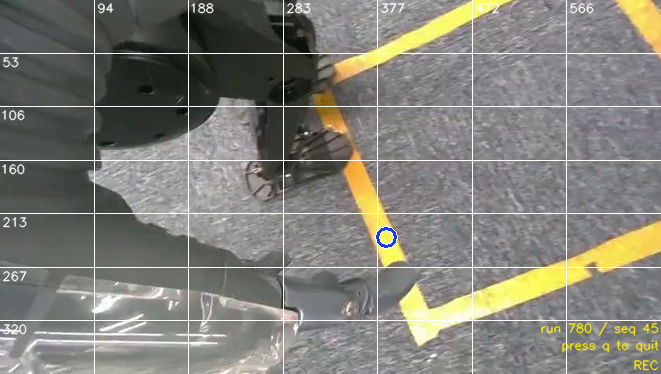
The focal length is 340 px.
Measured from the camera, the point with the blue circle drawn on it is 0.596 m away.
